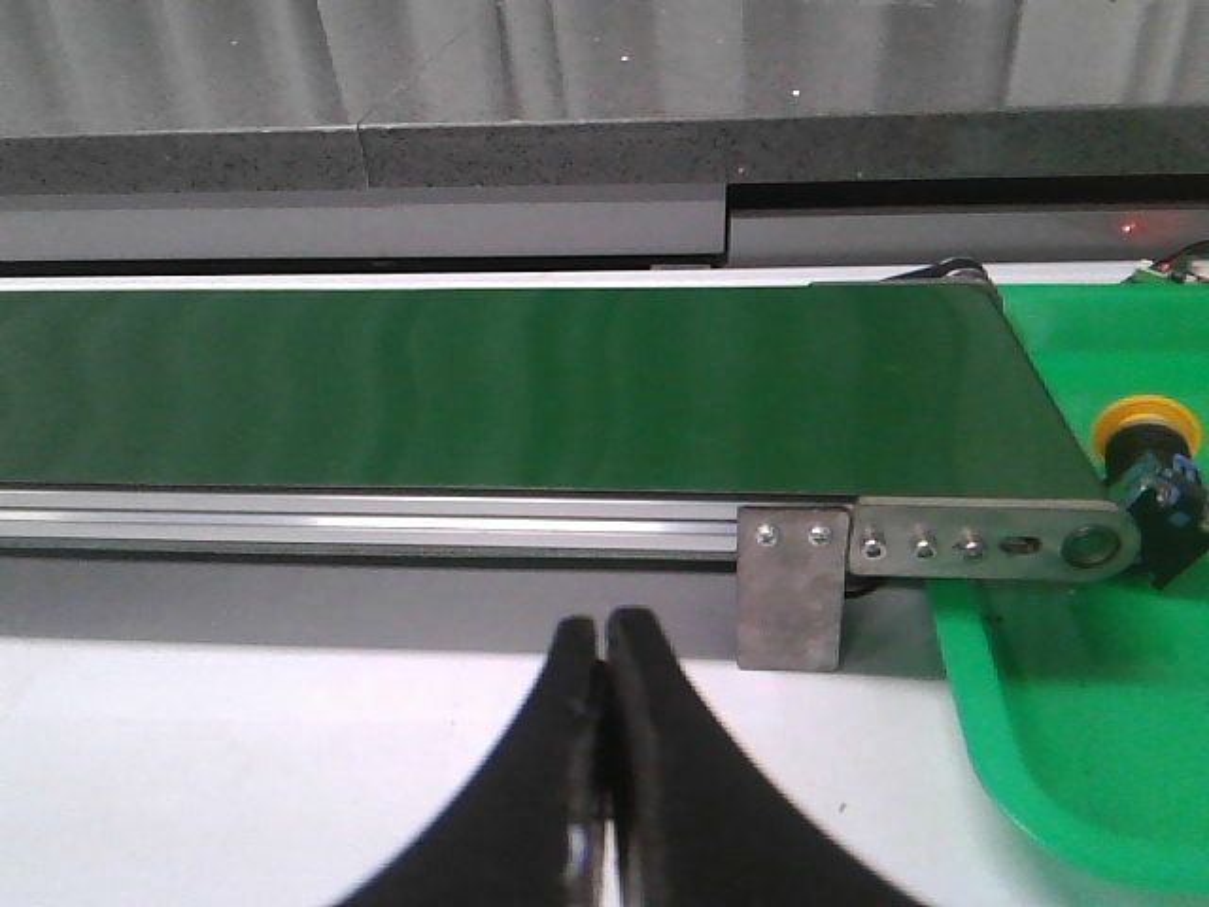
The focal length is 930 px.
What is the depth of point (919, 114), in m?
0.531
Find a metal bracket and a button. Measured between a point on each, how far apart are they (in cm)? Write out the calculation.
Metal bracket: pixel (792, 588), depth ~ 30.0 cm
Button: pixel (1149, 454), depth ~ 33.7 cm
Difference across the image ~ 14.2 cm
Depth difference = 33.7 - 30.0 = 3.7 cm
Straight-line distance = sqrt(difference across the image**2 + depth difference**2) = sqrt(14.2**2 + 3.7**2) = 14.7 cm
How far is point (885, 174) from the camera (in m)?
0.551
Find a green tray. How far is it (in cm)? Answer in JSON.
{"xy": [1096, 756], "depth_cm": 28.2}
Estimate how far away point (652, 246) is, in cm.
60.8
